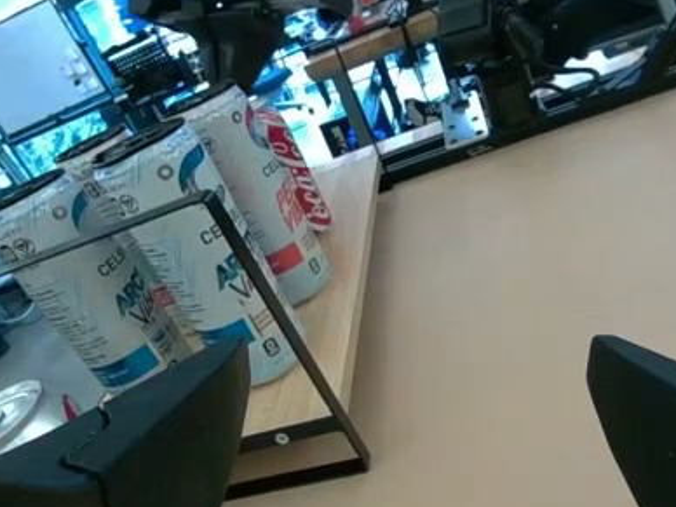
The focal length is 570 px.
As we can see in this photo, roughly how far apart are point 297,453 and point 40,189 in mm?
212

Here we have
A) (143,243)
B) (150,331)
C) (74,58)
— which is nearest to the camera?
(143,243)

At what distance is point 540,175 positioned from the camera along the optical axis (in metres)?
0.559

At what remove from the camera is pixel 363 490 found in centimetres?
31.5

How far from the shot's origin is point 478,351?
373 mm

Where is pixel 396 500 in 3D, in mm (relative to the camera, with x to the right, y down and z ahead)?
(32, 133, 300)

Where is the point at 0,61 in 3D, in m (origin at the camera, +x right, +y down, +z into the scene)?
(-1.417, -0.807, 2.446)

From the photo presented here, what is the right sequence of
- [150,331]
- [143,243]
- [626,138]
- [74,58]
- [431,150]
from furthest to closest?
[74,58]
[431,150]
[626,138]
[150,331]
[143,243]

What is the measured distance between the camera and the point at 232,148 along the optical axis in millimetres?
364

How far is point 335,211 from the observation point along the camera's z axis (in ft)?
1.851

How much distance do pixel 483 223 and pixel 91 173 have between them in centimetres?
34.2

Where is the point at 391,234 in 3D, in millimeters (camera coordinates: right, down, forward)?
(57, -20, 591)

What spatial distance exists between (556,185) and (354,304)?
0.838 feet

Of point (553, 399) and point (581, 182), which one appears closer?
point (553, 399)

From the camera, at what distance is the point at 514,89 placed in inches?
24.33

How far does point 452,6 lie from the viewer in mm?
593

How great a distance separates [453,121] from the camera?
714mm

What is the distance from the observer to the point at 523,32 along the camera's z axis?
1.928 feet

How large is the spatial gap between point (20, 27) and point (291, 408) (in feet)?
8.714

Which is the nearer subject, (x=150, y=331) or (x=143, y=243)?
(x=143, y=243)

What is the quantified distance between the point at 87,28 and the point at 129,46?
18.9cm

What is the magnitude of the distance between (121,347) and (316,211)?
0.756 ft
